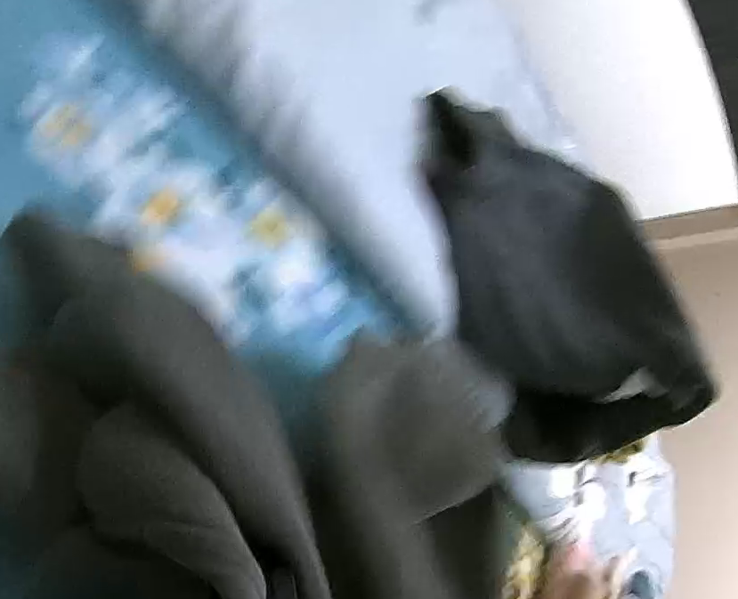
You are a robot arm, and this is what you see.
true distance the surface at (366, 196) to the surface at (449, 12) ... 487 mm
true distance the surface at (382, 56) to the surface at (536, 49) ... 1192 mm
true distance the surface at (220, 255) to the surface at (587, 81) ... 1482 mm
